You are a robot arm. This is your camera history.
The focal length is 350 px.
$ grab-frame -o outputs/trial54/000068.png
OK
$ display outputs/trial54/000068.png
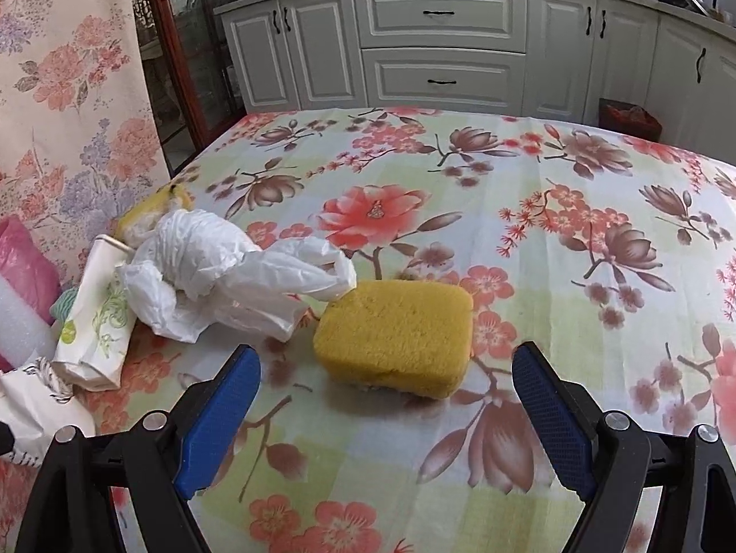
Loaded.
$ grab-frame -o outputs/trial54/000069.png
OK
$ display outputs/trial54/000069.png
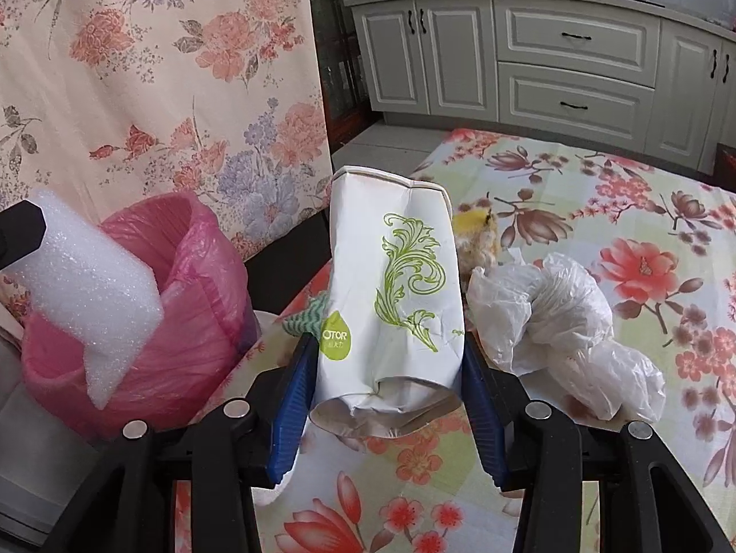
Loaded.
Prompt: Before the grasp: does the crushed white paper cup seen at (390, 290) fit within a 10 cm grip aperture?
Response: Yes

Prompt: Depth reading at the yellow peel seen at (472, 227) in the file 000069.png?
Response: Approx. 22.7 cm

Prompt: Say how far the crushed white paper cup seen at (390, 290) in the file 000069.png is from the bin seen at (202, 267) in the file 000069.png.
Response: Approx. 17.1 cm

